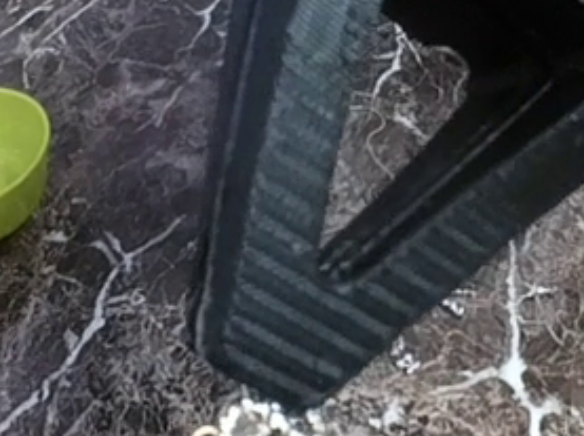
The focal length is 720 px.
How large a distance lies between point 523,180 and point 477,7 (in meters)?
0.031

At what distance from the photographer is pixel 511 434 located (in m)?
0.326

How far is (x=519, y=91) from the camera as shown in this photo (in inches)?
3.96

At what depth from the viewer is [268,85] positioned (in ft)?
0.247

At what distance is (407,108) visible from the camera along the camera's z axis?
0.502 meters

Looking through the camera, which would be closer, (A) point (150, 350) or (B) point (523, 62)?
(B) point (523, 62)

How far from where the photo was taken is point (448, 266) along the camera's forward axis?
8.4 cm

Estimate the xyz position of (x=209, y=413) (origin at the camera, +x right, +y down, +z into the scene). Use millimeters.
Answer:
(-41, 93, 338)

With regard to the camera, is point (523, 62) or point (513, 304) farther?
point (513, 304)

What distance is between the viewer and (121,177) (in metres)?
0.452

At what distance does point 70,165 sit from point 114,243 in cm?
7.9

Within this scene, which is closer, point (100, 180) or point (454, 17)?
point (454, 17)

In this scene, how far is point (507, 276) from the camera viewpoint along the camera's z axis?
394 millimetres

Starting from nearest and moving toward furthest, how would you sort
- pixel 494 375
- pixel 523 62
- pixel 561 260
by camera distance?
pixel 523 62
pixel 494 375
pixel 561 260

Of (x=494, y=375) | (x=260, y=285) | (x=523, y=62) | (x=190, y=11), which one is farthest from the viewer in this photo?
(x=190, y=11)

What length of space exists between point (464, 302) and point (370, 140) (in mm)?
143

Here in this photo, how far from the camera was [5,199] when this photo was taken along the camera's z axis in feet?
1.218

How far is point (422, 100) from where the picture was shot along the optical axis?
510mm

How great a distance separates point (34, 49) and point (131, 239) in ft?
0.767

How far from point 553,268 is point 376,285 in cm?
34.5

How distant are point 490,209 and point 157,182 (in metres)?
0.382

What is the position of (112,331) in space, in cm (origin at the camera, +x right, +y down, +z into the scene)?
(-9.4, 6.0, 37.1)

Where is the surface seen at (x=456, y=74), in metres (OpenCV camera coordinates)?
(0.124, -0.109, 0.533)
